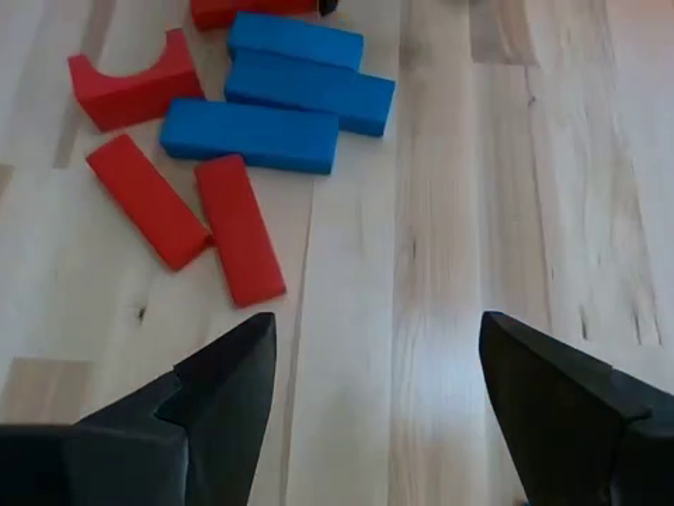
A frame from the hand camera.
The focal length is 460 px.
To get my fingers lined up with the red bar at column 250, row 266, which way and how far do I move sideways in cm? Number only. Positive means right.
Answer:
-5.1
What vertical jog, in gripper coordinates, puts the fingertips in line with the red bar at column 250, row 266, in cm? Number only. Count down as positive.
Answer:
2.4
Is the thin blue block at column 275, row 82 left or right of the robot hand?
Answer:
left
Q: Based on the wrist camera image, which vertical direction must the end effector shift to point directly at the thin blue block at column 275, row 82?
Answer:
up
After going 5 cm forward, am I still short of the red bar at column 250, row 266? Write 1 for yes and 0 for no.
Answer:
1
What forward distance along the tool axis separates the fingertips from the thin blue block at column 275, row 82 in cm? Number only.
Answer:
16.8
